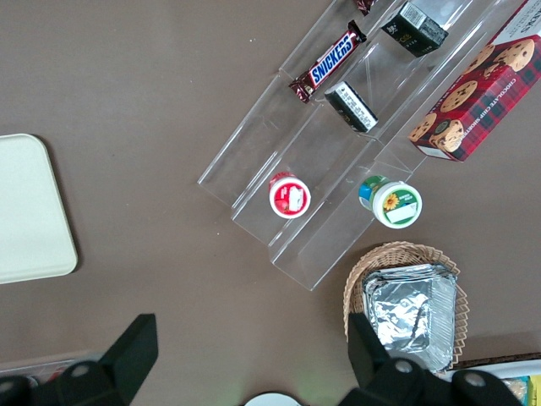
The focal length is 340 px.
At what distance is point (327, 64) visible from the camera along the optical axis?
1.554ft

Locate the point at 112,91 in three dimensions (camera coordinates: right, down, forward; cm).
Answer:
(-26.7, -17.9, 55.3)

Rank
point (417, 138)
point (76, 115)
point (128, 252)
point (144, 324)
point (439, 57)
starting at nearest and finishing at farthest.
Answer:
point (144, 324), point (417, 138), point (439, 57), point (76, 115), point (128, 252)

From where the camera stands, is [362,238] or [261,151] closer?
[261,151]

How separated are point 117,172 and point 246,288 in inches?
12.45

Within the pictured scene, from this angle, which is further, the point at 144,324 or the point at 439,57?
the point at 439,57

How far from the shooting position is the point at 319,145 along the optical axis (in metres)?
0.590

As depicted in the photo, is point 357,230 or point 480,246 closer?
point 357,230

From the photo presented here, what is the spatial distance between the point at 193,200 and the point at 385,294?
0.386 m

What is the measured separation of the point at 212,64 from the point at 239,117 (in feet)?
0.310

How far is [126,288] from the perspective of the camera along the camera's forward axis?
637 mm

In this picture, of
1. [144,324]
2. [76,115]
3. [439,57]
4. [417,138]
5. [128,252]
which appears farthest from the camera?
[128,252]

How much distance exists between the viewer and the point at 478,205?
2.081ft

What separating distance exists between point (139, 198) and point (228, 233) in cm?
16.9

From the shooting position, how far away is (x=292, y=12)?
0.543 metres

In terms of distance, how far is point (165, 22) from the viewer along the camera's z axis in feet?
1.755

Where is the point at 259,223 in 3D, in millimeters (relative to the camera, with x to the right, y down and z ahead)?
(-30, 42, 605)

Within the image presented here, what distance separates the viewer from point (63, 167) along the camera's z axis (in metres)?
0.575

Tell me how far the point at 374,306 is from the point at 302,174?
0.273 metres

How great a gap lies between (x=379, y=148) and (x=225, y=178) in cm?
26.5

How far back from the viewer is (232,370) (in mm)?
682

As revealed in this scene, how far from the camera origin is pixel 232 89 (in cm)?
56.4

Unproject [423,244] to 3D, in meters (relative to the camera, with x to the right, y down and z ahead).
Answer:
(0.281, 0.083, 0.641)
